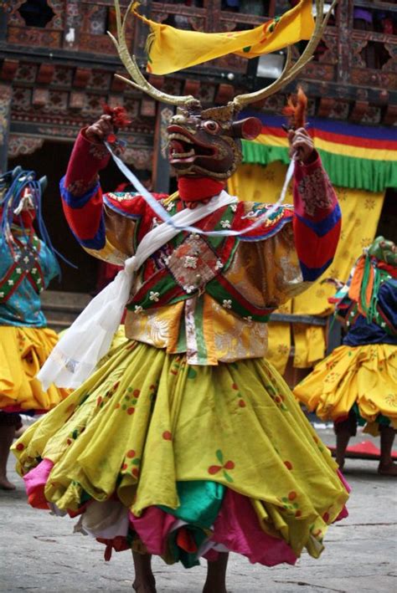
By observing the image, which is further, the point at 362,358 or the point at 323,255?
the point at 362,358

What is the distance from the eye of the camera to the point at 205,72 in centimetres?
2008

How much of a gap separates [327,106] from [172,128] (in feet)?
47.9

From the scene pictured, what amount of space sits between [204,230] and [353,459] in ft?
32.9

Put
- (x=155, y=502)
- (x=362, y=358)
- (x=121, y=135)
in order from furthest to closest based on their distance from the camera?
(x=121, y=135) > (x=362, y=358) > (x=155, y=502)

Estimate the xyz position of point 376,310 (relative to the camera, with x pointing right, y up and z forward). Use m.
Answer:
(1.24, -0.10, 13.57)

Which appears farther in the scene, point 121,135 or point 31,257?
point 121,135

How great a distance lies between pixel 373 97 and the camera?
69.1 feet

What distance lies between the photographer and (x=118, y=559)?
7.74m

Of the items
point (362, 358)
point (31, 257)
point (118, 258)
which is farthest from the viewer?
point (362, 358)

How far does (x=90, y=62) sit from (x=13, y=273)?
904 cm

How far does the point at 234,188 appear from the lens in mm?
20739

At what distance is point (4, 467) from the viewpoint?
10803mm

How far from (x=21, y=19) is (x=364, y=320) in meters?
7.28

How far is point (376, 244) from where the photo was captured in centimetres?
1377

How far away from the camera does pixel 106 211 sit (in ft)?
21.6

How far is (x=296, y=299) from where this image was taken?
21364 mm

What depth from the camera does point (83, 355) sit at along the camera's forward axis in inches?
265

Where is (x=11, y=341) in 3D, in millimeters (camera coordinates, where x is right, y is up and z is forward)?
(-1051, -254, 10937)

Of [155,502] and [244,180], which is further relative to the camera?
[244,180]

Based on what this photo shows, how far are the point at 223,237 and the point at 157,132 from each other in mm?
14055

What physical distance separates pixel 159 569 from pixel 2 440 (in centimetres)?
340

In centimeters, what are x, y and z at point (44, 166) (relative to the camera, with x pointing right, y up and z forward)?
(-182, 154, 2307)
